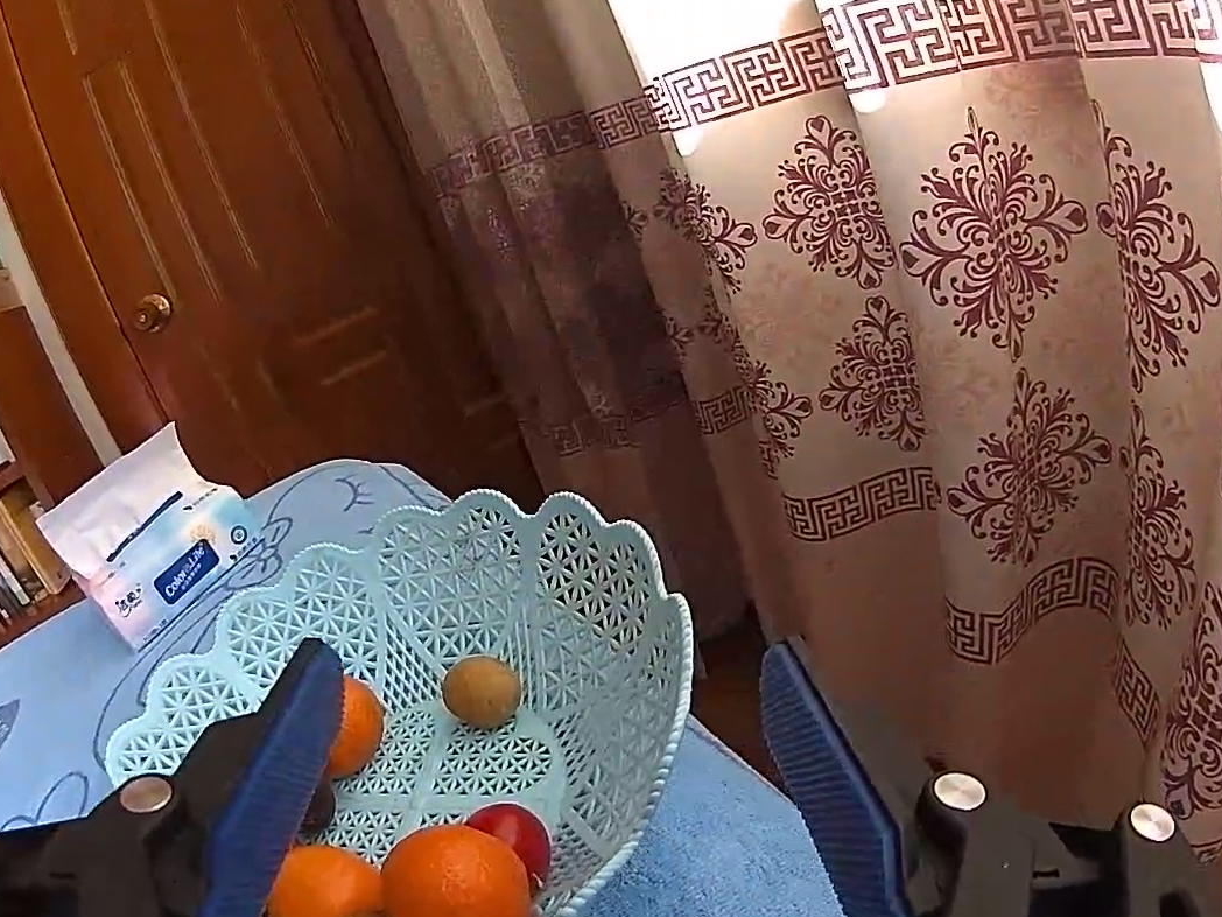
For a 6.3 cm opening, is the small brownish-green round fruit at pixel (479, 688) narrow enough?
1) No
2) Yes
2) Yes
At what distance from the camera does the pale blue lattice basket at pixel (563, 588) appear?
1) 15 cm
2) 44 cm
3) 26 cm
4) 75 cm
3) 26 cm
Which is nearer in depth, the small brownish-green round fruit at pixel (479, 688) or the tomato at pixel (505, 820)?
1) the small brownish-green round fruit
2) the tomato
2) the tomato
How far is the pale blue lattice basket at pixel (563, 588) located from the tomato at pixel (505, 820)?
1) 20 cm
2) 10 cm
2) 10 cm
